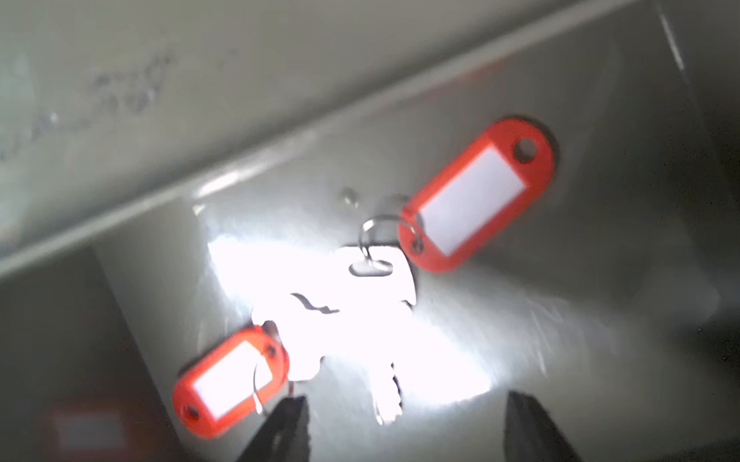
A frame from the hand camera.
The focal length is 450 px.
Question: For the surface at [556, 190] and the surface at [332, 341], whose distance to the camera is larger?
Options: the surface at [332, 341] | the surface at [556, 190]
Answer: the surface at [332, 341]

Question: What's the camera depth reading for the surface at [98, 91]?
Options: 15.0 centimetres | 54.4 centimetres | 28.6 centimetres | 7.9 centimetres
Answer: 7.9 centimetres

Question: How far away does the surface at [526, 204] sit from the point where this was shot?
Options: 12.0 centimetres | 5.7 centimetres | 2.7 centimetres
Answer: 12.0 centimetres

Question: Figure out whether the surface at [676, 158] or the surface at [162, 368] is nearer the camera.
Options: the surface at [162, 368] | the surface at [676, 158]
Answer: the surface at [676, 158]

